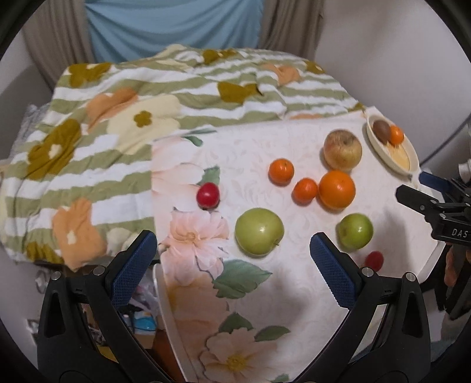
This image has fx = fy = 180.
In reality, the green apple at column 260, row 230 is 5.5 centimeters wide.
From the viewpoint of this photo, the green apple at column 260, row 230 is 18.2 centimeters away.
